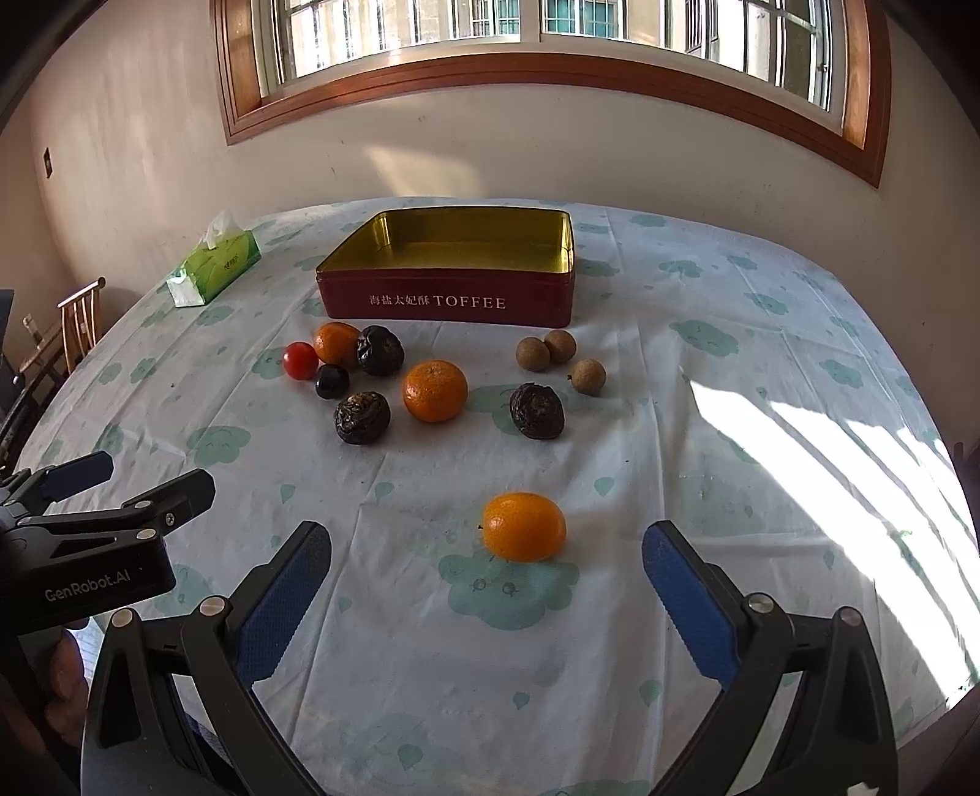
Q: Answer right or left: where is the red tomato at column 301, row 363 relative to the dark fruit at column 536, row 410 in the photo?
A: left
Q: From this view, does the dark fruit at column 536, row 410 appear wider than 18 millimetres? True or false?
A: true
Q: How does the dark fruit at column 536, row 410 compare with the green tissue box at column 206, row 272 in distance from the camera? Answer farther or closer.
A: closer
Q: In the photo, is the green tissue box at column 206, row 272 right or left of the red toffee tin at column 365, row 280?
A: left
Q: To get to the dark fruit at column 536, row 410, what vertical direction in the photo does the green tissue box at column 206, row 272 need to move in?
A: down
